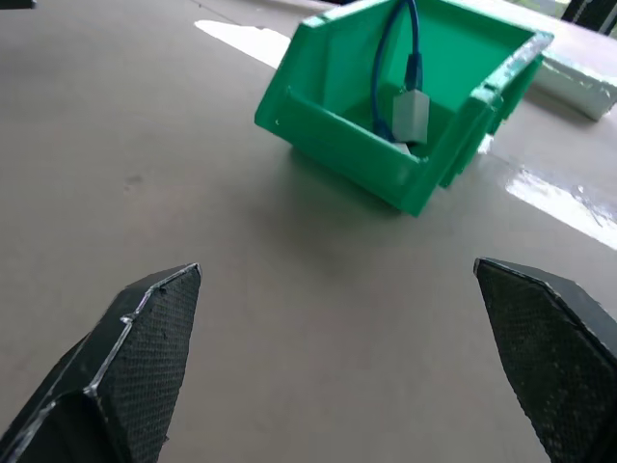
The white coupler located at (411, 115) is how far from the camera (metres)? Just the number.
0.28
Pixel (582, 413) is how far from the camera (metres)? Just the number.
0.06
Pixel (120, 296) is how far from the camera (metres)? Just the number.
0.07
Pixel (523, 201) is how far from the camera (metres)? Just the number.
0.27
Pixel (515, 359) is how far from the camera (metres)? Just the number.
0.08
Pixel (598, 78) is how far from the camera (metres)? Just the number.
0.37
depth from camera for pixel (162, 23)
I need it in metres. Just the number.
0.38
